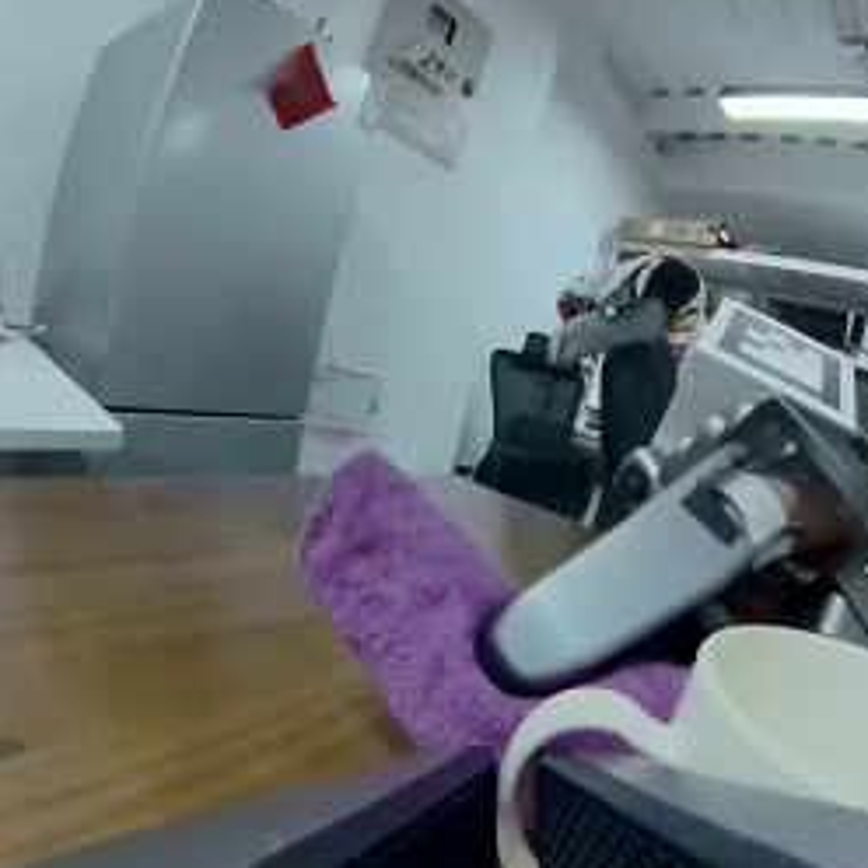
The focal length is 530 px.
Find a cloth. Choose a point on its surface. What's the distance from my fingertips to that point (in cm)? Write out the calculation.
Where the fingertips would meet: at (546, 731), depth ≈ 11.0 cm
Cloth: at (411, 596), depth ≈ 13.8 cm
Ahead = object depth − fingertip depth = 13.8 − 11.0 = 2.8 cm
Right of the fingertips ≈ -3.4 cm
Down from the fingertips ≈ -2.5 cm
Straight-line distance = √(ahead² + right² + down²) = √(2.8² + (-3.4)² + (-2.5)²) = 5.1 cm
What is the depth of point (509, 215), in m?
2.183
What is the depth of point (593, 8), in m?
2.285
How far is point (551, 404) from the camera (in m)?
2.533
